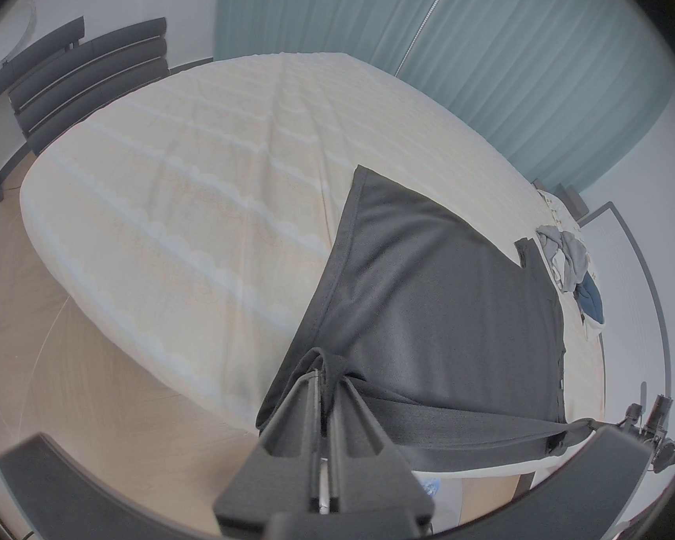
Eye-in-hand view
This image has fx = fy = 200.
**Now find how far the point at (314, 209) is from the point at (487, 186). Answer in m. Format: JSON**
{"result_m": 0.549}

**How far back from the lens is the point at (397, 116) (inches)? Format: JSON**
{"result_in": 18.1}

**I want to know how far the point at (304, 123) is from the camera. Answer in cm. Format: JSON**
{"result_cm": 28.4}

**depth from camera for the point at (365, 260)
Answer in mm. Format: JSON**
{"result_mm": 201}

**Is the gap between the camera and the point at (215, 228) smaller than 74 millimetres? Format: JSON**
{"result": false}

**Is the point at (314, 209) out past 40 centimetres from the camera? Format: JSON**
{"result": false}

